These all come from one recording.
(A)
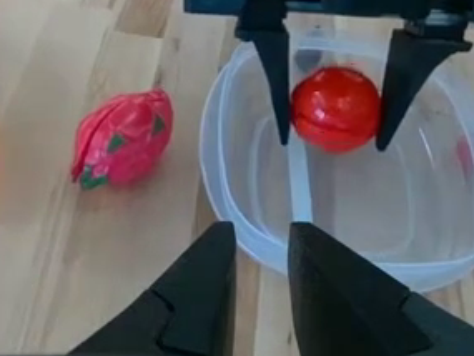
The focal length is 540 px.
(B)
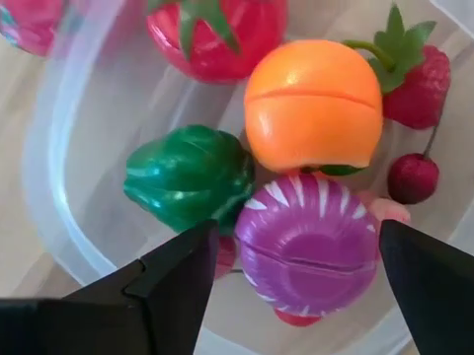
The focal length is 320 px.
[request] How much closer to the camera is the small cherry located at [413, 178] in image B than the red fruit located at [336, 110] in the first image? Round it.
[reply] 17 centimeters
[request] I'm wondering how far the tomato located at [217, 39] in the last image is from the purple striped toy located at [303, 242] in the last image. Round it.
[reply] roughly 7 centimeters
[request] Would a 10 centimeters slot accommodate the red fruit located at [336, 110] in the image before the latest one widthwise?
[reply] yes
